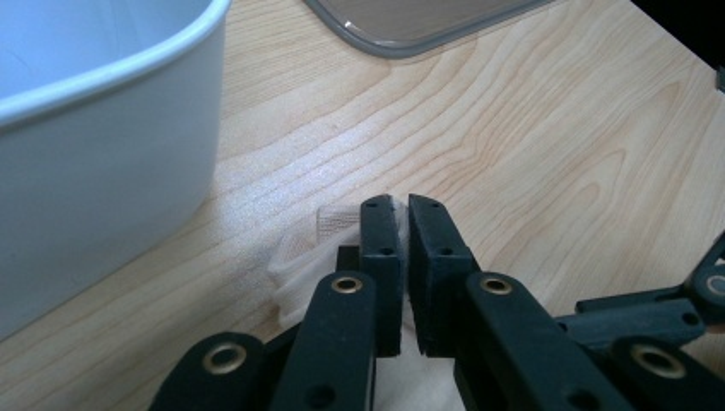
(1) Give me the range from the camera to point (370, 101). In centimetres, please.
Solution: 18.2 centimetres
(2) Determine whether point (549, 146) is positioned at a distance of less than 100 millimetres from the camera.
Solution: no
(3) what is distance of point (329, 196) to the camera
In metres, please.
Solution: 0.150 metres
